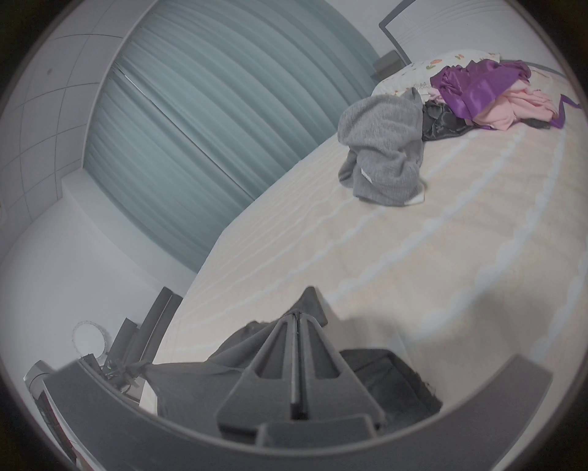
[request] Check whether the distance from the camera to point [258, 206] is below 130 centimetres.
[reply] yes
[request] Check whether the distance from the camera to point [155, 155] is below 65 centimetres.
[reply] no
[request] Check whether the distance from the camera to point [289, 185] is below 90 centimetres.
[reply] yes
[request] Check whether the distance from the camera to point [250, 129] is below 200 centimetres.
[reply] yes
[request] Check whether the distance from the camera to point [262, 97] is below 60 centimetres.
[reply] no
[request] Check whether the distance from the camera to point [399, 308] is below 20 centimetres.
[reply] yes
